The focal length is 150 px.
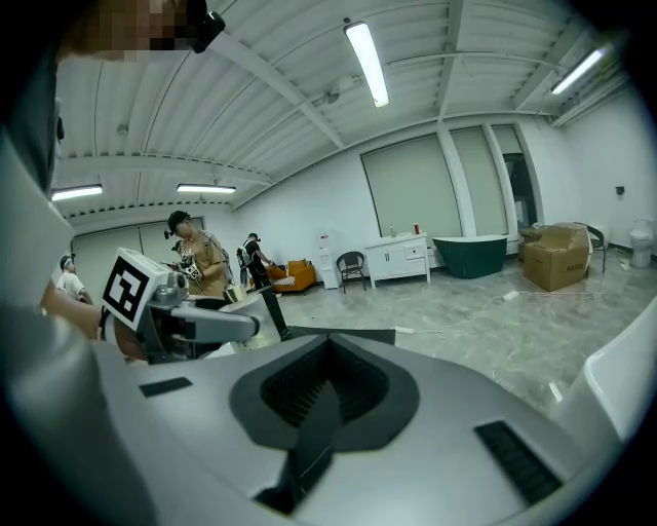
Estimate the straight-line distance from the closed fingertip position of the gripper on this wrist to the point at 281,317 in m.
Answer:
0.502

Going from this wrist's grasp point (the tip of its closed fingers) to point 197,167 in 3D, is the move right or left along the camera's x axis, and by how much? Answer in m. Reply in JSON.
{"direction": "left", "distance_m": 2.260}

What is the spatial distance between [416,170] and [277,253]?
12.532 ft

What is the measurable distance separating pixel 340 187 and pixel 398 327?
282.5 cm

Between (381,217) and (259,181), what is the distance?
2.840m

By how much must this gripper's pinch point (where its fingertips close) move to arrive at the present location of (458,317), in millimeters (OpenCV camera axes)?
(1372, 562, 1198)

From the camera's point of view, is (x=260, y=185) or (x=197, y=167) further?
(x=260, y=185)

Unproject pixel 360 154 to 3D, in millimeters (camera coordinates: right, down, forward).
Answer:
(652, -2178, 2815)

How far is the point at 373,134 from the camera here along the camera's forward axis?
7.739 feet

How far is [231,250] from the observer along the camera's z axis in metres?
4.325

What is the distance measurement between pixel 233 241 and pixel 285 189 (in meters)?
2.404

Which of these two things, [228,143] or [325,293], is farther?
[325,293]

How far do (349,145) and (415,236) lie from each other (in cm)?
211.2

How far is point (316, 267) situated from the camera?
375.2 cm

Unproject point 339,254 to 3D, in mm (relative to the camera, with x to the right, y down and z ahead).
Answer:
(223, -126, 3445)

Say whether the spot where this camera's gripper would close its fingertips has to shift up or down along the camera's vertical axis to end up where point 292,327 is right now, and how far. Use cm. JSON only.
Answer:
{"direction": "down", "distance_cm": 21.5}

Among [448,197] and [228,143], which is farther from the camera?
[448,197]

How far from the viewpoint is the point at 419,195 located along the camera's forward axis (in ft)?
8.606

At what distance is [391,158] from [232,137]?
286.0cm

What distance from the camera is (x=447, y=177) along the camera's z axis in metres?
2.328

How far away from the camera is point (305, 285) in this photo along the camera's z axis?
3407mm

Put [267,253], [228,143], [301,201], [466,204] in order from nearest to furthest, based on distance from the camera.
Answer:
1. [228,143]
2. [466,204]
3. [301,201]
4. [267,253]

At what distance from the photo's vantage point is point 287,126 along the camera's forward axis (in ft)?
6.478

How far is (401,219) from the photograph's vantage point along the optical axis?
2851 mm

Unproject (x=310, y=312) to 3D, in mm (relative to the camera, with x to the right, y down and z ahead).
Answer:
(-301, 849, 2401)

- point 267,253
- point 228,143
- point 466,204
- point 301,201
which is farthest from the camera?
point 267,253

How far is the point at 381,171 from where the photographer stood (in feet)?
9.121
